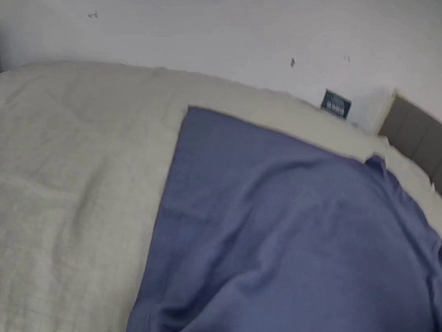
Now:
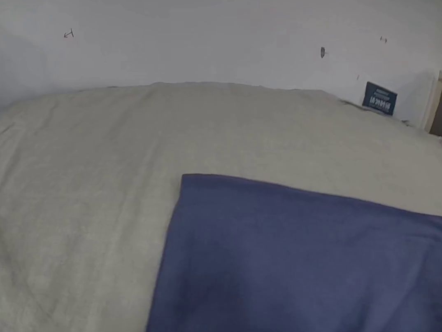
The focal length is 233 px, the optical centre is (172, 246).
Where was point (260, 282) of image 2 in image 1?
[226, 140]
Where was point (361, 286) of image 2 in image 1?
[276, 153]
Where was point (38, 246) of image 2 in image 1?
[113, 119]
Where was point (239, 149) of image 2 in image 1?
[218, 105]
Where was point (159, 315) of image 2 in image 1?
[183, 140]
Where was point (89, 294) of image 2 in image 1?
[149, 132]
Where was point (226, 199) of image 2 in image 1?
[211, 118]
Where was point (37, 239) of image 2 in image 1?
[111, 117]
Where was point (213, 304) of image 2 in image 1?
[206, 141]
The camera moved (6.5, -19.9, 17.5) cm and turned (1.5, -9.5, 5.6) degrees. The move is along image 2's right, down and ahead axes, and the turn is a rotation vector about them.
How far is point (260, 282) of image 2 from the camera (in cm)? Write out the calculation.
Match in image 1: (226, 140)
Lens distortion: too large to triangulate
Depth by eye ≈ 15.8 cm
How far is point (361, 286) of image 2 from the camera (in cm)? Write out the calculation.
Match in image 1: (276, 153)
Lens distortion: too large to triangulate
Depth by eye ≈ 14.4 cm
